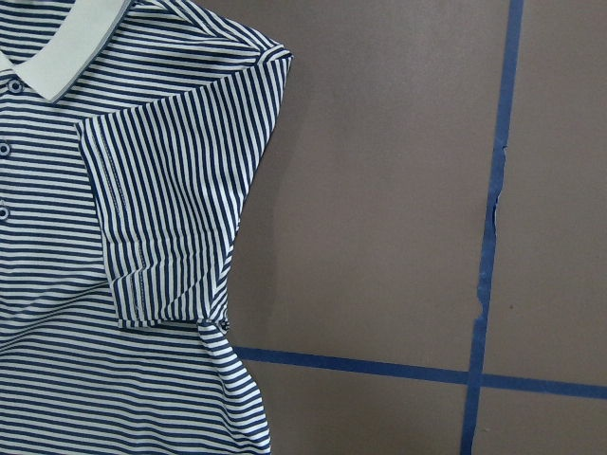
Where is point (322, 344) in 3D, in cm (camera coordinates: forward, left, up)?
(33.4, -1.4, -9.0)

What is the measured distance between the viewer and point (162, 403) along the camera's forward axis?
1.081 feet

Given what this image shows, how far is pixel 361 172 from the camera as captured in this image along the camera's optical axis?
0.33 metres

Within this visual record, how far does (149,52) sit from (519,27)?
28.1cm

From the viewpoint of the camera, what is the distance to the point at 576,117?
328 millimetres

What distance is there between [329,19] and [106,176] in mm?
209

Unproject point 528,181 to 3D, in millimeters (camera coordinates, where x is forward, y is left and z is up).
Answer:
(329, -168, 33)

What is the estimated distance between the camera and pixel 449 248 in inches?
13.02

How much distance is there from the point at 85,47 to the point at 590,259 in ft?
1.35

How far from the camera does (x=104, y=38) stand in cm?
33.0

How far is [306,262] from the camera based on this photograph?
335mm

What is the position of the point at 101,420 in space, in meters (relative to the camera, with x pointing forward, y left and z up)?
(0.333, 0.155, -0.148)

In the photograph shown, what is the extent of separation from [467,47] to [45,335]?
0.39 meters

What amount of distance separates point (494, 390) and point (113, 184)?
32.8 cm

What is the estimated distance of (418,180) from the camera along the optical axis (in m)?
0.33

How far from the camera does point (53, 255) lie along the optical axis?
1.099 feet

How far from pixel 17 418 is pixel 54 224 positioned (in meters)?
0.15

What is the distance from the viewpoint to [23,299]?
0.34 m
